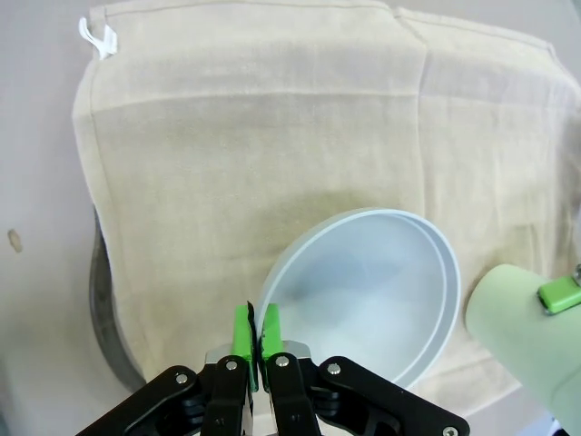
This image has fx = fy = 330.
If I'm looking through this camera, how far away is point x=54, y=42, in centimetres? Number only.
15.1
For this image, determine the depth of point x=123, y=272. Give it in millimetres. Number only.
162
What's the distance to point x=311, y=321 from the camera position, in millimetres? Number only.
176
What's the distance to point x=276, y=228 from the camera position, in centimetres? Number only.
18.5
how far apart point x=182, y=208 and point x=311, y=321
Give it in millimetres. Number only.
93
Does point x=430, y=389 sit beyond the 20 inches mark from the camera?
nope
